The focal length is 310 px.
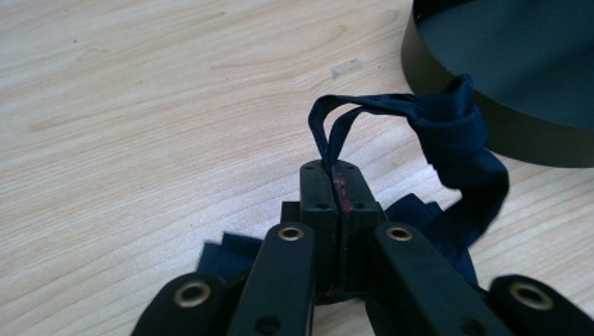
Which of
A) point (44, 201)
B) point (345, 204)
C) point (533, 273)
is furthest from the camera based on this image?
point (44, 201)

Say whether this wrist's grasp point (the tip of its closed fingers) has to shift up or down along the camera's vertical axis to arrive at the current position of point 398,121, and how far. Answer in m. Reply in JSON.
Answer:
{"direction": "up", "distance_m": 0.034}

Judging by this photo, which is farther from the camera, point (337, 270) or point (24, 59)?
point (24, 59)

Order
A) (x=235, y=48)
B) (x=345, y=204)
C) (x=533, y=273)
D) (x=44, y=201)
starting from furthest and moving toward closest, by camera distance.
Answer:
1. (x=235, y=48)
2. (x=44, y=201)
3. (x=533, y=273)
4. (x=345, y=204)

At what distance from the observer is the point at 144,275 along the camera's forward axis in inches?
5.41

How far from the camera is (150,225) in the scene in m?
0.149

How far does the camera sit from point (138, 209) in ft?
0.506

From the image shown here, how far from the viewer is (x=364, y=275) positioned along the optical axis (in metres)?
0.081

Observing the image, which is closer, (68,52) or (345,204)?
(345,204)

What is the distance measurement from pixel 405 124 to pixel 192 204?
123mm

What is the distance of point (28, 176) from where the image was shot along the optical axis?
168mm

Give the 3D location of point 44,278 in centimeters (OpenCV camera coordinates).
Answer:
(-11.7, 5.1, 13.9)

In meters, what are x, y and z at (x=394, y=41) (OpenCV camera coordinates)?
(0.066, -0.086, 0.206)

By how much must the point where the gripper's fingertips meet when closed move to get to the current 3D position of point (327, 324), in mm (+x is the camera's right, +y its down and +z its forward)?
(3, 56, 9)

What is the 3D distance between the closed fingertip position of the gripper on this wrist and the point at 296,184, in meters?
0.044

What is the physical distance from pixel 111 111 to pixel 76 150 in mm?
31

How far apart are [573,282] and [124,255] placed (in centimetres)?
19.7

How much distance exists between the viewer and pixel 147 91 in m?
0.196

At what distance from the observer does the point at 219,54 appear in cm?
21.0

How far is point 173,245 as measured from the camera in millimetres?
144

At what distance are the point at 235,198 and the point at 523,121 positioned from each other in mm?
139

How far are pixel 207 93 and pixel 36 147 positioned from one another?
0.105 m

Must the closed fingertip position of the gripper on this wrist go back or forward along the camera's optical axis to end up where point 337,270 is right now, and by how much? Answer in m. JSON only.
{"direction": "back", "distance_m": 0.030}

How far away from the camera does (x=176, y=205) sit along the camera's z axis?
0.506 ft

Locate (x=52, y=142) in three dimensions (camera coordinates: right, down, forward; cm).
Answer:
(-14.6, -1.6, 18.0)

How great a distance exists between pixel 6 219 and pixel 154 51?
0.134 metres

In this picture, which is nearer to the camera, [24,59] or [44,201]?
[44,201]
